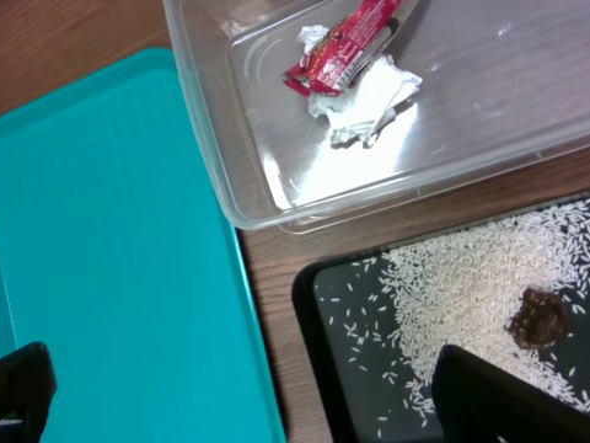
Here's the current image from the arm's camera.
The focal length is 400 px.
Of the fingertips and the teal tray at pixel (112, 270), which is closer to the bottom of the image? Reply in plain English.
The fingertips are closer to the bottom edge than the teal tray at pixel (112, 270).
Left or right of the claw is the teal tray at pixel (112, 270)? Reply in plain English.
Pretty sure it's left.
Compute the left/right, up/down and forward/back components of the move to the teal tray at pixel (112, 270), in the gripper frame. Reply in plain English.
Shift 132 millimeters to the left, 143 millimeters down and 274 millimeters forward.
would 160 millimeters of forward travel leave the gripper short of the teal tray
Yep
